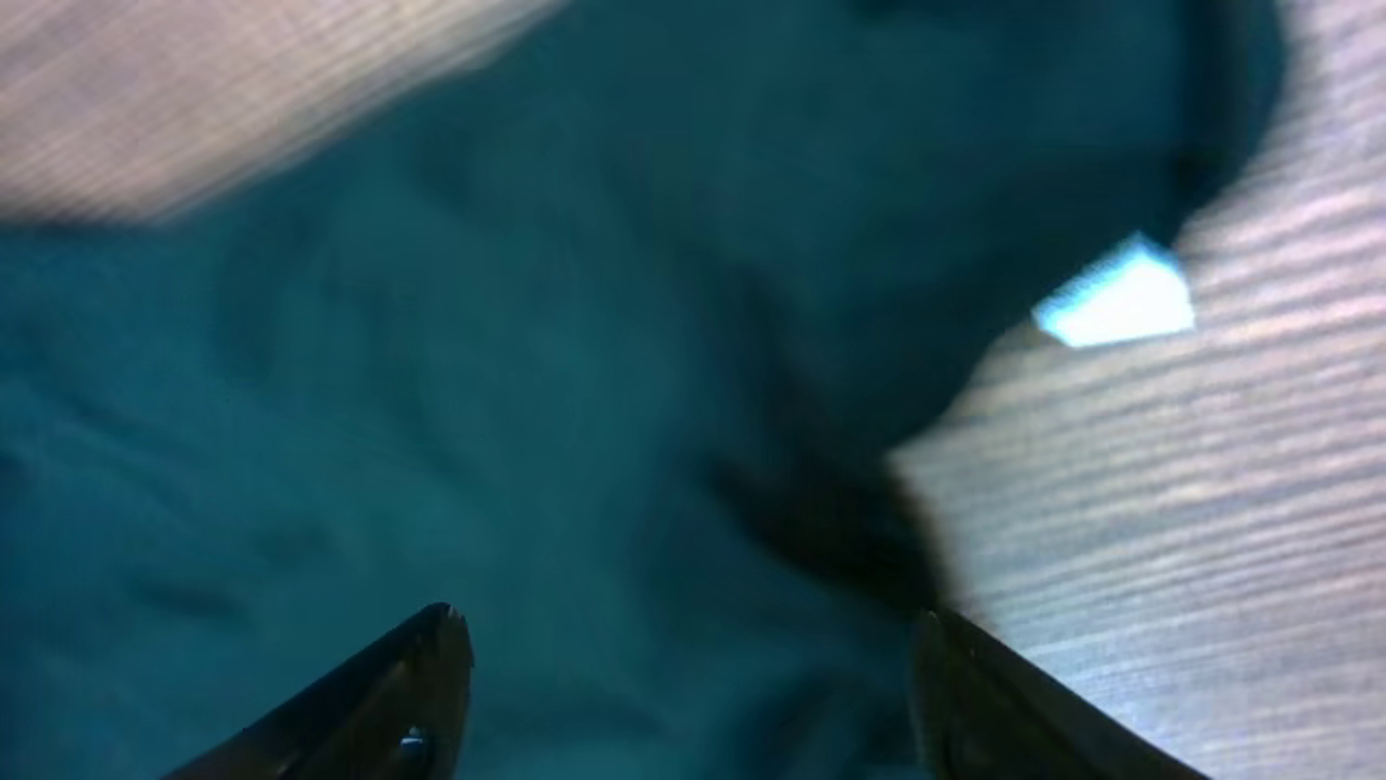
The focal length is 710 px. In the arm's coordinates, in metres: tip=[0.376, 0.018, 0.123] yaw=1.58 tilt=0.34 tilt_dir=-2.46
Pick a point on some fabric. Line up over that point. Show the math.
Fabric: pixel (512, 371)
Spot straight below the gripper: (778, 431)
Offset right in the image ≈ -0.092 m
Offset up in the image ≈ 0.016 m
Image right, in the arm's axes = (cos(yaw), sin(yaw)) = (cos(1.58), sin(1.58)) = (-0.009, 1.000)
Image up, in the arm's axes = (-sin(yaw), cos(yaw)) = (-1.000, -0.009)
Move = offset right × image right + offset up × image up = -0.092 × (-0.009, 1.000) + 0.016 × (-1.000, -0.009) = (-0.015, -0.092) m
Goal = tip + move = (0.376, 0.018) + (-0.015, -0.092) = (0.361, -0.074) m
Length of the move = √((-0.015)² + (-0.092)²) = 0.093 m
Already lined up (within 0.02 m)? 0.093 ≥ 0.02, so no
